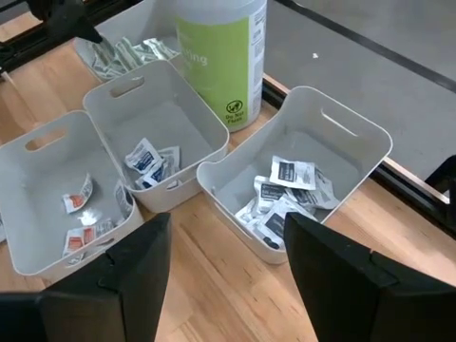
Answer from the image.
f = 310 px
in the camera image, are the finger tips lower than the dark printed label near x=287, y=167 Yes.
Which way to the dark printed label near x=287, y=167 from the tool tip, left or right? right
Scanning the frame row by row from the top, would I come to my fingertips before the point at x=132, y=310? Yes.
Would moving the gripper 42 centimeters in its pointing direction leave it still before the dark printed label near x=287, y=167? No.
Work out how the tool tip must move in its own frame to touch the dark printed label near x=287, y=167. Right 9.9 centimeters, down 8.2 centimeters, forward 28.3 centimeters.
